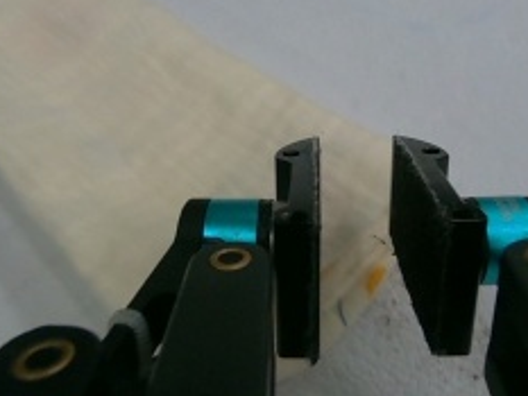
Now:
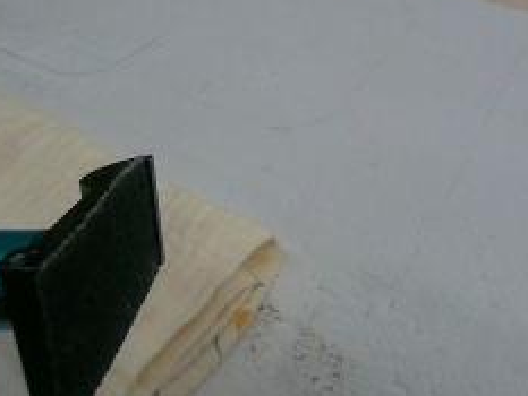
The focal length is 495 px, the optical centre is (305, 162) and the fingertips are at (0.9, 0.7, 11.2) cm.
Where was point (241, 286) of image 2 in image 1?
[378, 236]
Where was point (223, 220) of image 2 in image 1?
[356, 142]
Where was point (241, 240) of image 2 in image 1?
[383, 174]
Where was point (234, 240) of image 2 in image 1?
[374, 174]
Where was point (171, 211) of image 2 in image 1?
[285, 123]
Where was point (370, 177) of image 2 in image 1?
out of view
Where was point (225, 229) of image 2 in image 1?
[361, 156]
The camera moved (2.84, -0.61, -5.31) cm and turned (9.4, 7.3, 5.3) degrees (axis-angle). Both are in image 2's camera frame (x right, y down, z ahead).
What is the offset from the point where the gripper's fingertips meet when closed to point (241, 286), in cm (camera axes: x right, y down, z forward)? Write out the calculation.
Match in image 1: (378, 236)
Lens distortion: small
Without the rotation = (378, 236) rotated by (-9.4, -7.3, -5.3) degrees = (326, 316)
Parallax in x = 326 - 241 = 85 px
Pixels from centre = 326 - 305 = 21 px
Depth = (focal length * move right - pixels from centre * move ahead) / parallax = (495 * 2.84 - 21 * (-5.31)) / 85 = (1405.8 - (-111.51)) / 85 = 1517.31 / 85 = 17.9 cm
Right of the camera = (x - centre x) * depth / focal length = (241 - 305) * 17.9 / 495 = -2.3 cm
Down from the camera = (y - centre y) * depth / focal length = (286 - 162) * 17.9 / 495 = 4.5 cm
Offset = (right, down, depth) - fingertips = (-2.3, 4.5, 17.9) - (0.9, 0.7, 11.2) = (-3.2, 3.8, 6.7) cm
Would closing now pinch that exact spot? no
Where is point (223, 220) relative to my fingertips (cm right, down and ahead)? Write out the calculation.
Match in image 1: (356, 142)
Lens distortion: small
Without the rotation = (356, 142) rotated by (-9.4, -7.3, -5.3) degrees = (295, 222)
Parallax in x = 295 - 223 = 72 px
Pixels from centre = 295 - 305 = -10 px
Depth = (focal length * move right - pixels from centre * move ahead) / parallax = (495 * 2.84 - (-10) * (-5.31)) / 72 = (1405.8 - 53.1) / 72 = 1352.7 / 72 = 18.8 cm
Right of the camera = (x - centre x) * depth / focal length = (223 - 305) * 18.8 / 495 = -3.1 cm
Down from the camera = (y - centre y) * depth / focal length = (220 - 162) * 18.8 / 495 = 2.2 cm
Offset = (right, down, depth) - fingertips = (-3.1, 2.2, 18.8) - (0.9, 0.7, 11.2) = (-4.0, 1.5, 7.6) cm
Would closing now pinch that exact spot? no
